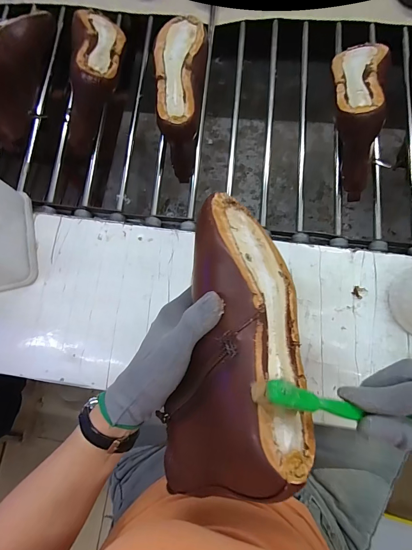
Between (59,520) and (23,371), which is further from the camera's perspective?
(23,371)

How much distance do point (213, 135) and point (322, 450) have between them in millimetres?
650

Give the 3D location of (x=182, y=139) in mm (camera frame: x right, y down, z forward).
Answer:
(-38, -214, 492)

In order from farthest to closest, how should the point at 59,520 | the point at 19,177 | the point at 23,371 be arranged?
the point at 19,177
the point at 23,371
the point at 59,520

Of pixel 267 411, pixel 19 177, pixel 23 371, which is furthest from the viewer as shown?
pixel 19 177

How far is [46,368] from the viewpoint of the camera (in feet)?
1.367

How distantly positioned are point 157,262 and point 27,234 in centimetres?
19.5

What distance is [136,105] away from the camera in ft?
1.846

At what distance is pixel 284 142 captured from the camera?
0.703m

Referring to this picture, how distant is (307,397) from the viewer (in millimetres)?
197

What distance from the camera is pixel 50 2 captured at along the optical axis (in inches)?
24.75

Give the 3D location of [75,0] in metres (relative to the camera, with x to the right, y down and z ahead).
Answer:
(-0.262, -0.552, 0.627)

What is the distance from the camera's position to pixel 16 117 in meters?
0.548

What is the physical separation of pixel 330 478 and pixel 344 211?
485 millimetres

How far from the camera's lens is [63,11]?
61.9 cm

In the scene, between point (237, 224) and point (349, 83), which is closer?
point (237, 224)

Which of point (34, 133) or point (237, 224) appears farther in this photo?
point (34, 133)

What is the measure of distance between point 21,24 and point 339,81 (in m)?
0.541

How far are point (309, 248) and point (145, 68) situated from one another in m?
0.450

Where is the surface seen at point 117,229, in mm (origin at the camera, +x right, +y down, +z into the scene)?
(-131, -67, 460)

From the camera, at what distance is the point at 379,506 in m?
0.435

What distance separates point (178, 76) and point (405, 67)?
39.8 cm

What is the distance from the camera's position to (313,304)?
1.384 feet
